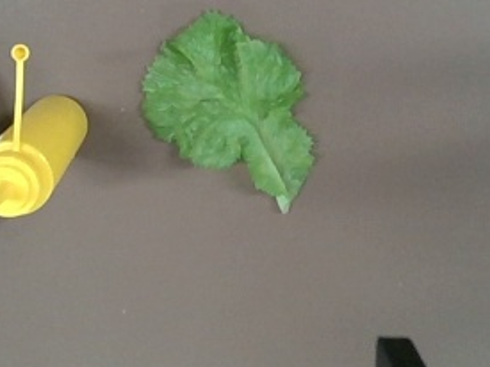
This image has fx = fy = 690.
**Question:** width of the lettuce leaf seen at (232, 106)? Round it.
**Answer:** About 15 centimetres.

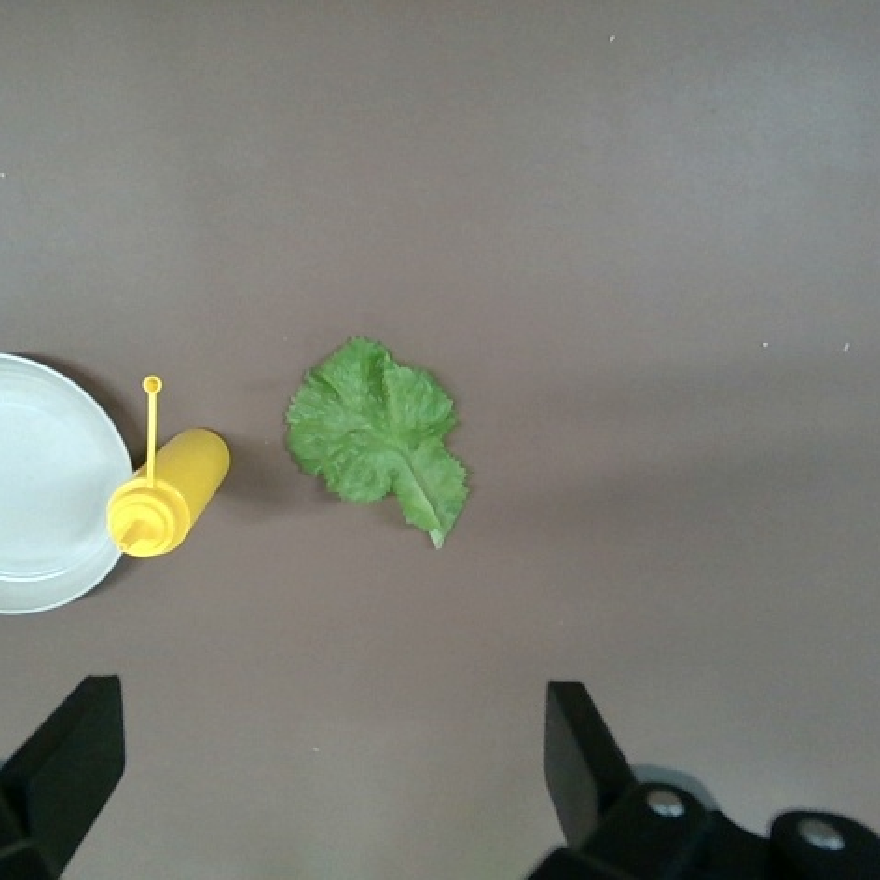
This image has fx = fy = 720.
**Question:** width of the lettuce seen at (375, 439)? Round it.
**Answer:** About 15 centimetres.

